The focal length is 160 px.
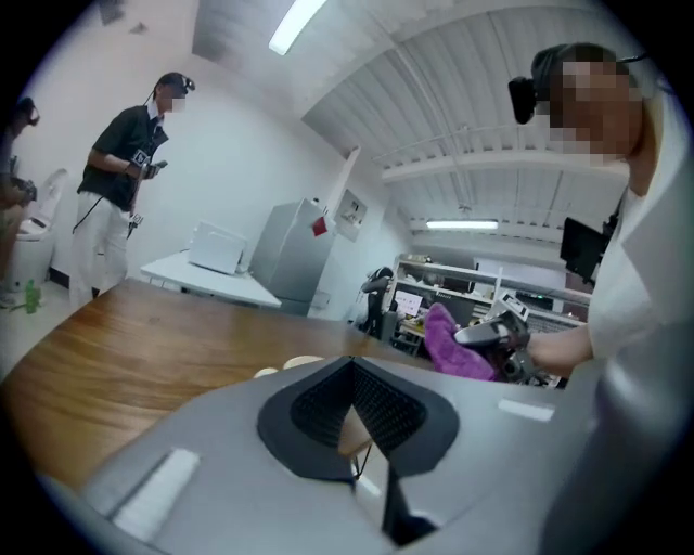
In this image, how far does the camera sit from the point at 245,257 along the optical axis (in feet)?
4.981

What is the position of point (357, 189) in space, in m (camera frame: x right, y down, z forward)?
(0.092, -1.232, 2.140)

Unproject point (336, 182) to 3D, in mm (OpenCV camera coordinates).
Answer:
(-198, -1320, 2106)

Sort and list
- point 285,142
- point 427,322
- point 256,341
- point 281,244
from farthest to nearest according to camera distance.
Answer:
point 285,142
point 281,244
point 256,341
point 427,322

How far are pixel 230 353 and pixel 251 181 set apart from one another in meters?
1.789

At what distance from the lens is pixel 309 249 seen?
1.434m

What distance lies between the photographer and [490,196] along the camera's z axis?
1921 millimetres

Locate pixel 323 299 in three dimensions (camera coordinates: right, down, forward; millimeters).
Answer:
(-359, 311, 2135)

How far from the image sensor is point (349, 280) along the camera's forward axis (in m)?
2.421

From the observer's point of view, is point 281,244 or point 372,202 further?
point 372,202

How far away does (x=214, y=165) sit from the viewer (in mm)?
1105

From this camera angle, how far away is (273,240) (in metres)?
1.339

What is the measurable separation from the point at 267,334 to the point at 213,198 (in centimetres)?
159.2

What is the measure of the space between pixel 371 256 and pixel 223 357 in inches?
103.68

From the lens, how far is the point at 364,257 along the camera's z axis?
255.2 cm

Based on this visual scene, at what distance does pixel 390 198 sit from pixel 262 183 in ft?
7.661

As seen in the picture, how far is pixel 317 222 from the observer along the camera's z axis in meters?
1.417

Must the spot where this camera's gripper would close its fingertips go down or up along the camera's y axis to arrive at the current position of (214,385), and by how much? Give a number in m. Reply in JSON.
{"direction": "down", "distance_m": 0.105}

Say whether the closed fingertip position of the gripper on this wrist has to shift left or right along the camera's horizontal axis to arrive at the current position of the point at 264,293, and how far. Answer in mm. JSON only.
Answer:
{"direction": "left", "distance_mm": 483}

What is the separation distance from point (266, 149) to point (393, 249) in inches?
107.60

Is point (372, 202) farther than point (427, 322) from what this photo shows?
Yes

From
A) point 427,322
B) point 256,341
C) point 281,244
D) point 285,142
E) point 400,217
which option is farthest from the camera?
point 400,217

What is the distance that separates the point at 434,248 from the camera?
3.653 m

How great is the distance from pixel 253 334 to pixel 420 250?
4214mm

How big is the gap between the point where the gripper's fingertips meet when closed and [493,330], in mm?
227

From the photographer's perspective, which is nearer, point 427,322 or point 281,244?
point 427,322

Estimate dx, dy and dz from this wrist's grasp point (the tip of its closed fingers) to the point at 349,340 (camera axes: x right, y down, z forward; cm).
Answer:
(-1.2, 21.8, 54.8)
